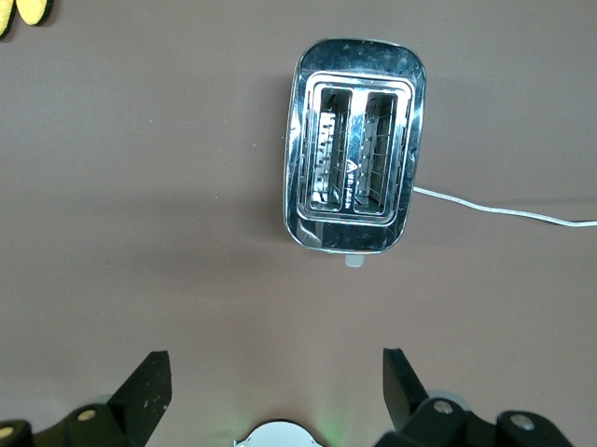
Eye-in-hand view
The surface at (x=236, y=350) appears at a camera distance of 26.6 in.
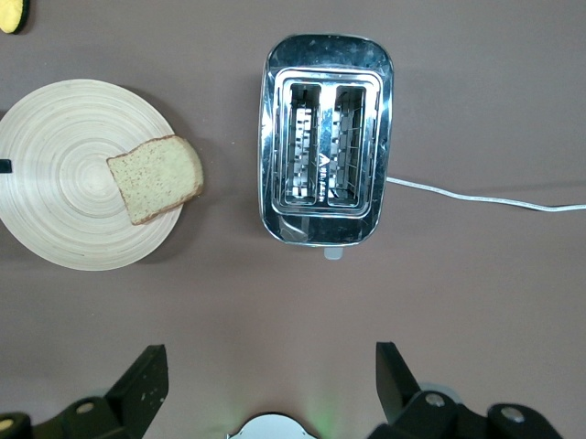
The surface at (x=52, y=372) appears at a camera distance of 27.2 in.
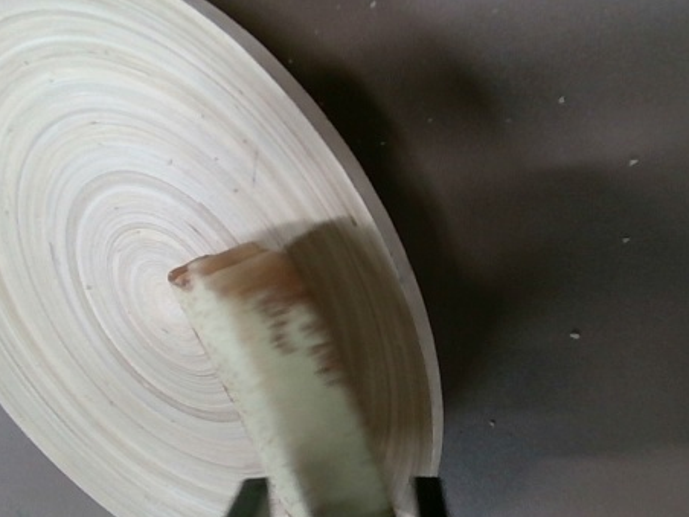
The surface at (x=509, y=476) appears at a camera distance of 9.5 in.
